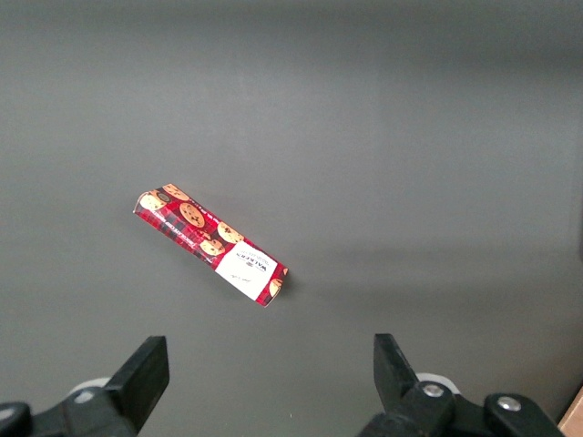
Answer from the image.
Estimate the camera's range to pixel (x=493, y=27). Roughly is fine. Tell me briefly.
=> The camera is separated from pixel (x=493, y=27) by 50 centimetres.
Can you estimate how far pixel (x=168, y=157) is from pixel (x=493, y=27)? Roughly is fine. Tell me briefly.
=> distance from pixel (x=493, y=27) to pixel (x=168, y=157) is roughly 51 centimetres
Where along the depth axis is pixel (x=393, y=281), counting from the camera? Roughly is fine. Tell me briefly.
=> In this image, the depth of pixel (x=393, y=281) is roughly 57 centimetres.
